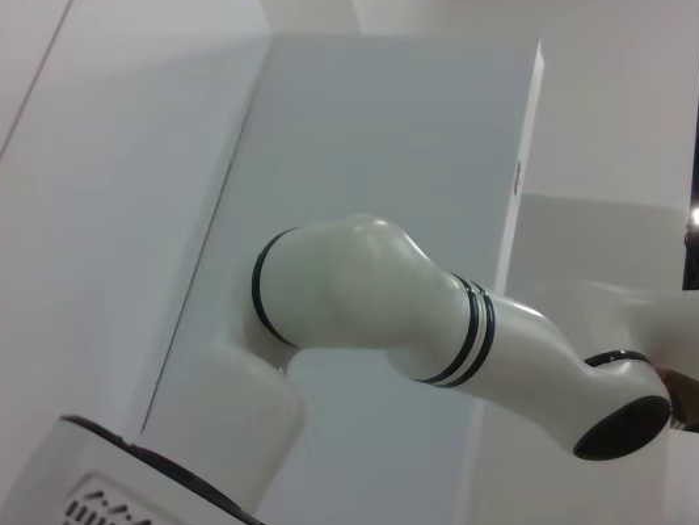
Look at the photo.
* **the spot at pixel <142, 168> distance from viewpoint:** 872 mm
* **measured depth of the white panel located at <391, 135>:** 1051 mm
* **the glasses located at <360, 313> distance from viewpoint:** Glasses not found
